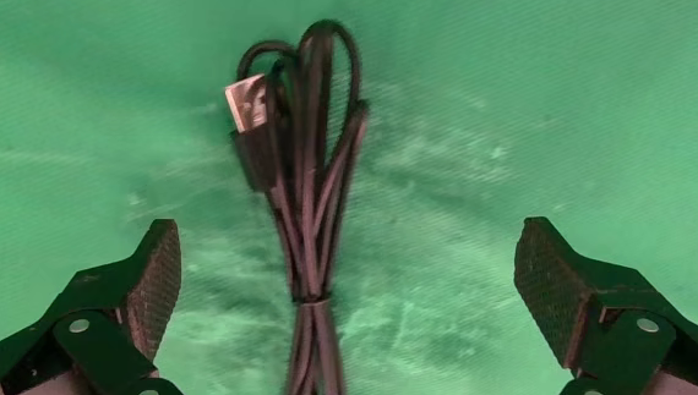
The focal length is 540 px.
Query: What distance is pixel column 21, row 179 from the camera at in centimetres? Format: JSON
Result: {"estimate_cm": 13.9}
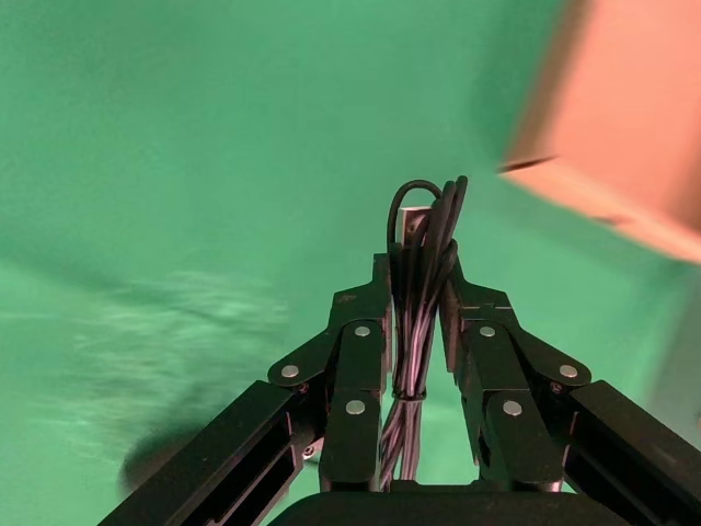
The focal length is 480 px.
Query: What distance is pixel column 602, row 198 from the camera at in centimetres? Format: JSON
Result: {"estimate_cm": 29.2}
